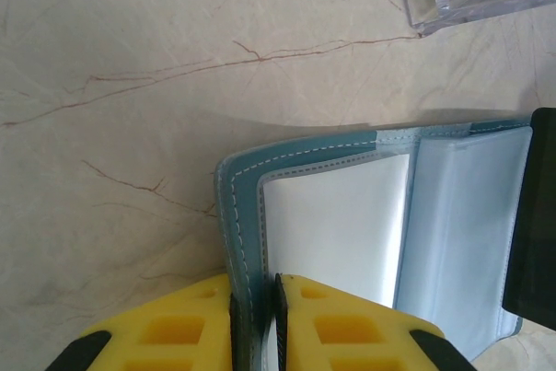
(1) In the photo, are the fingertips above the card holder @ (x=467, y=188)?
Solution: no
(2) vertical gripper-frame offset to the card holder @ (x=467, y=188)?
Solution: 0.6cm up
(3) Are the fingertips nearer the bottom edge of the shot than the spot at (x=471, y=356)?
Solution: no
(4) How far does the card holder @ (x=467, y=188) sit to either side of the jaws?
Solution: 7.5cm right
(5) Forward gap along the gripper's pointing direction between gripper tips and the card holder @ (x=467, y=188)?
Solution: approximately 4.2cm
